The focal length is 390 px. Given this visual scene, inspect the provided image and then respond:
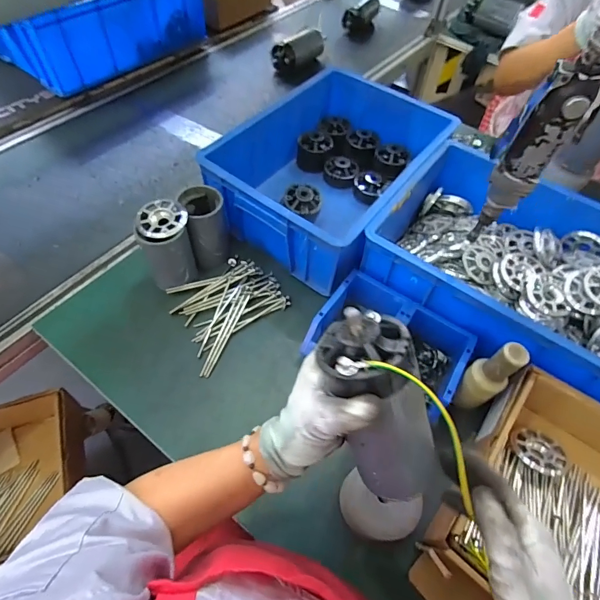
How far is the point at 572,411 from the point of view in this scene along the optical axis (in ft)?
1.659

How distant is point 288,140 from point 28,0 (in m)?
0.465

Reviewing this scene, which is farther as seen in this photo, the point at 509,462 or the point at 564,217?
the point at 564,217

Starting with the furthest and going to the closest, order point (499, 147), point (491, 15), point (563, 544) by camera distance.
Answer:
point (491, 15), point (563, 544), point (499, 147)

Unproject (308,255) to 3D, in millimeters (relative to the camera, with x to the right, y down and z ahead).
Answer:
(14, -72, 628)

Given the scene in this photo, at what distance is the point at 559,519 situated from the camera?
18.65 inches

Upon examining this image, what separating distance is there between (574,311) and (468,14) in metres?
1.202

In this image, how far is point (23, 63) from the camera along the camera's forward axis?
95.7 centimetres

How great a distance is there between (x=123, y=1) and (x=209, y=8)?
0.250 meters

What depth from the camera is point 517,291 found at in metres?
0.633

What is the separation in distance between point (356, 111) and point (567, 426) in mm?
708

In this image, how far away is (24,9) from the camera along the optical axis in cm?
44.9

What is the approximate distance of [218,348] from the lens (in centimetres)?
59.7

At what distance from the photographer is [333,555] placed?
487 mm

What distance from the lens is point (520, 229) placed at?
27.36 inches

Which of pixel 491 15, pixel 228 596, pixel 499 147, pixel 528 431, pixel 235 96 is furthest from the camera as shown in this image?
pixel 491 15

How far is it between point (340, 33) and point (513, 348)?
4.013 ft

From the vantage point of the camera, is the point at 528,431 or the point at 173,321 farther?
the point at 173,321

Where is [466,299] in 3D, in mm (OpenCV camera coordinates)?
(231, 0, 535)

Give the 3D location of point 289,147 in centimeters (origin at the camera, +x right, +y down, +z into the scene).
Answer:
(-2.3, -32.3, 81.9)

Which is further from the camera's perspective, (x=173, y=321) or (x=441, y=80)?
(x=441, y=80)

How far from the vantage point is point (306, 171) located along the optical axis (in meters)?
0.845

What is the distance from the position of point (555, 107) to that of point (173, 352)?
54.7 centimetres
